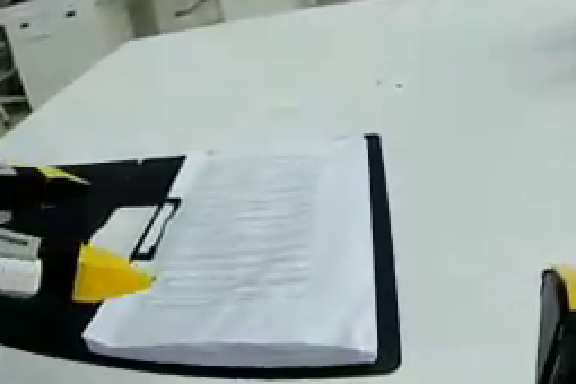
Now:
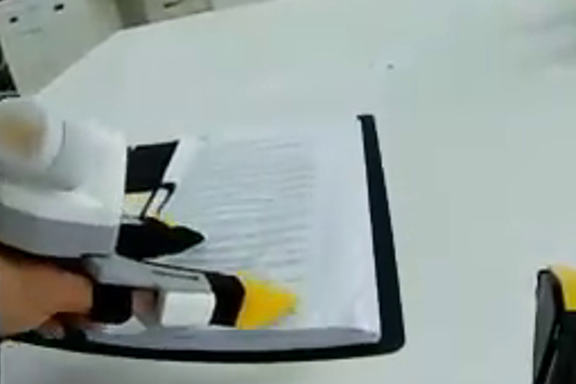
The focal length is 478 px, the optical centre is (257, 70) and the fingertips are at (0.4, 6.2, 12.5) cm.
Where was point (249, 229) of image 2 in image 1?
[252, 246]
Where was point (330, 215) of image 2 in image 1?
[333, 234]
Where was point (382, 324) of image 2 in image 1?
[379, 344]
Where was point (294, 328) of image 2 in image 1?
[292, 345]
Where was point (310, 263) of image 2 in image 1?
[311, 281]
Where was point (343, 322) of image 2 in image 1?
[340, 341]
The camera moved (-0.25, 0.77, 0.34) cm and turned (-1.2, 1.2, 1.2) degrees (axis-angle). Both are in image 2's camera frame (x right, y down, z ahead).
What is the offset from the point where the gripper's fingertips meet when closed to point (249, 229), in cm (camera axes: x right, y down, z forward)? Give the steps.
Same point in image 1: (252, 246)
Lens distortion: small
Without the rotation = (252, 246) rotated by (1.2, -1.2, -1.2) degrees = (246, 235)
Disparity in y = 235 - 229 = 6 px, too small to triangulate
Depth by eye: about 38.0 cm
Right of the camera: about -0.6 cm
Down from the camera: about 13.1 cm
Offset = (right, down, depth) - fingertips = (-0.6, 13.1, 38.0) - (0.4, 6.2, 12.5) = (-1.0, 6.9, 25.5) cm
Is that point where the fingertips would close? no
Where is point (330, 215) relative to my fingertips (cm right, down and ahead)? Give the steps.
Same point in image 1: (333, 234)
Lens distortion: small
Without the rotation = (333, 234) rotated by (1.2, -1.2, -1.2) degrees = (326, 221)
Disparity in y = 221 - 215 = 6 px, too small to triangulate
Depth by eye: about 37.1 cm
Right of the camera: about 6.0 cm
Down from the camera: about 11.7 cm
Offset = (right, down, depth) - fingertips = (6.0, 11.7, 37.1) - (0.4, 6.2, 12.5) = (5.6, 5.5, 24.6) cm
Is that point where the fingertips would close? no
